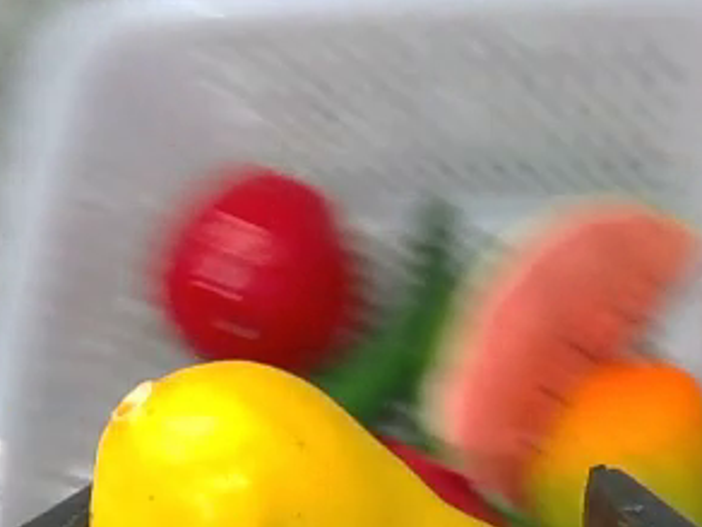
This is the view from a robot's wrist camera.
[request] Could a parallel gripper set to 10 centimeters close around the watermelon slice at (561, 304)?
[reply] Yes
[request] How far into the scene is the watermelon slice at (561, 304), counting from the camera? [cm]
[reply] About 33.3 centimeters from the camera.
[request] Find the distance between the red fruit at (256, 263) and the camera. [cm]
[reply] Depth: 31.3 centimeters.
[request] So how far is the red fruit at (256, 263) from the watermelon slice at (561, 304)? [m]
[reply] Roughly 0.107 meters in a straight line.
